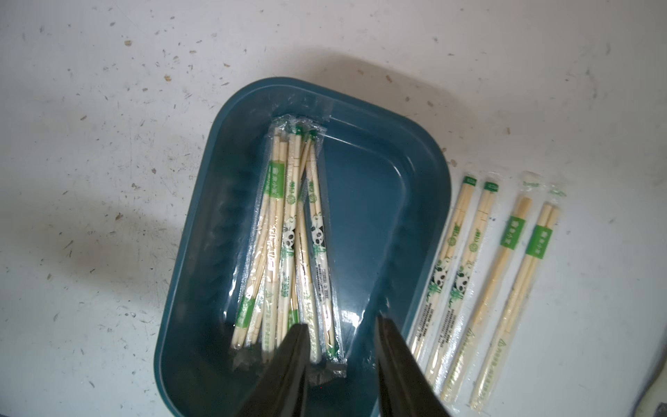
So if I just push forward from here, do I pass within 0.02 meters of the panda-marked outermost sleeve seen at (318, 236)?
no
Tell me the sideways distance I'd have to cover to line up with the paired disposable chopsticks seen at (285, 234). Use metres.
left: 0.048 meters
From where this photo was taken, how far away is the paired disposable chopsticks seen at (285, 234)? Use metres.
0.209 meters
Distance of the storage box seen at (361, 217) from the lens? Use metres.
0.220 meters
Compute the depth of the panda-marked outermost sleeve seen at (318, 236) in camera coordinates. Use metres.
0.215 meters
Sideways move to line up with the storage box seen at (361, 217), please. Use metres.
right: 0.020 meters
